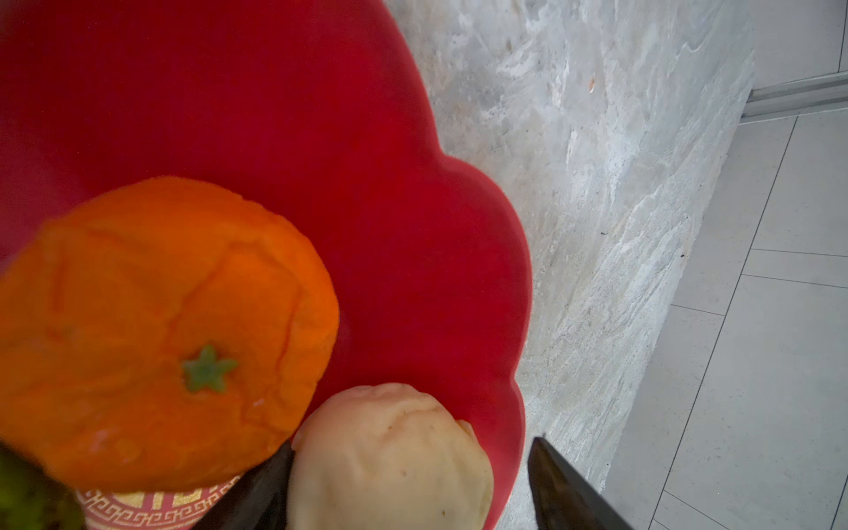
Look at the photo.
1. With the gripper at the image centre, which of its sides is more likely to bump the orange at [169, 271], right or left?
left
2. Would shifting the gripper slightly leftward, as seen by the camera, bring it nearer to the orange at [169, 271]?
yes
